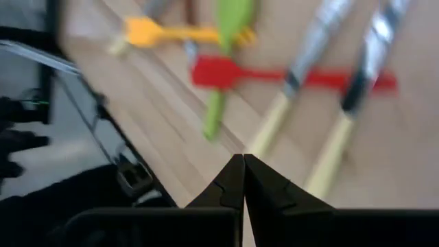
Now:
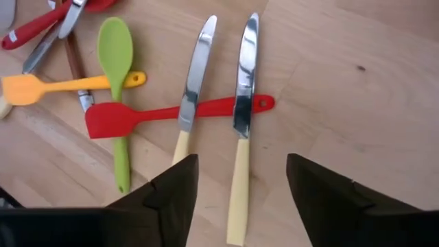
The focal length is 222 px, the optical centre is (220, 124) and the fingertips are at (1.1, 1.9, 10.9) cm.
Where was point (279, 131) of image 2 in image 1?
[393, 117]
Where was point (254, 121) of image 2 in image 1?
[367, 101]
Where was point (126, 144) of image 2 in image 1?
[220, 98]
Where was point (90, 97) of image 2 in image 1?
[196, 48]
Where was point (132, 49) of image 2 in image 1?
[246, 4]
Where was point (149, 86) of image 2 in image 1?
[256, 44]
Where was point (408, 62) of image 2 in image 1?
out of view
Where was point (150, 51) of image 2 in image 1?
[262, 8]
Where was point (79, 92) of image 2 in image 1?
[186, 42]
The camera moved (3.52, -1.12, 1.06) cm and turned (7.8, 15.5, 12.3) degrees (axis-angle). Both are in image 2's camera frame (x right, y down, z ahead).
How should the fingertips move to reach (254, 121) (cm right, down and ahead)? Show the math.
In image 1: (367, 101)
Lens distortion: small
Without the rotation = (367, 101) rotated by (-7.8, -15.5, -12.3) degrees = (287, 111)
Parallax in x = 287 - 254 = 33 px
Pixels from centre = 287 - 220 = 67 px
Depth = (focal length * move right - pixels from centre * move ahead) / parallax = (222 * 3.52 - 67 * 1.06) / 33 = (781.44 - 71.02) / 33 = 710.42 / 33 = 21.5 cm
Right of the camera = (x - centre x) * depth / focal length = (254 - 220) * 21.5 / 222 = 3.3 cm
Down from the camera = (y - centre y) * depth / focal length = (121 - 124) * 21.5 / 222 = -0.3 cm
From the fingertips = (right, down, depth) - fingertips = (3.3, -0.3, 21.5) - (1.1, 1.9, 10.9) = (2.2, -2.2, 10.6) cm
Would closing now pinch that exact spot? no
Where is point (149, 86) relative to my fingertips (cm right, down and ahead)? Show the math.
In image 1: (256, 44)
Lens distortion: small
Without the rotation = (256, 44) rotated by (-7.8, -15.5, -12.3) degrees = (182, 77)
Parallax in x = 182 - 149 = 33 px
Pixels from centre = 182 - 220 = -38 px
Depth = (focal length * move right - pixels from centre * move ahead) / parallax = (222 * 3.52 - (-38) * 1.06) / 33 = (781.44 - (-40.28)) / 33 = 821.72 / 33 = 24.9 cm
Right of the camera = (x - centre x) * depth / focal length = (149 - 220) * 24.9 / 222 = -8.0 cm
Down from the camera = (y - centre y) * depth / focal length = (86 - 124) * 24.9 / 222 = -4.3 cm
From the fingertips = (right, down, depth) - fingertips = (-8.0, -4.3, 24.9) - (1.1, 1.9, 10.9) = (-9.1, -6.2, 14.0) cm
Would closing now pinch that exact spot? no
